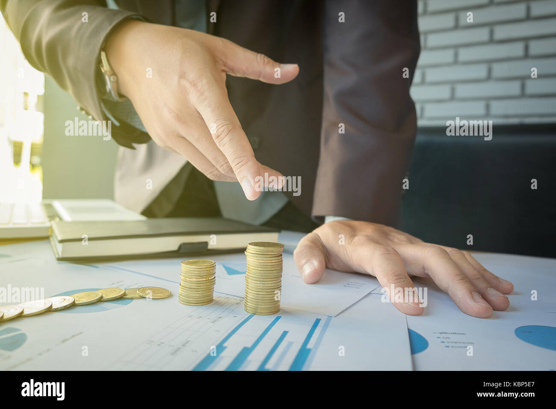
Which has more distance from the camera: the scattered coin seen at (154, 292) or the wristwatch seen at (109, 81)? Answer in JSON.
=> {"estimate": "wristwatch"}
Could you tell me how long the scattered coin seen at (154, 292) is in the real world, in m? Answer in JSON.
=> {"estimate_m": 0.022}
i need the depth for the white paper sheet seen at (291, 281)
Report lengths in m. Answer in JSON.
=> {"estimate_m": 0.355}
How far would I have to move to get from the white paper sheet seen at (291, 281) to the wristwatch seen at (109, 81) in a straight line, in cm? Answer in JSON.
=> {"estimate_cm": 23.6}
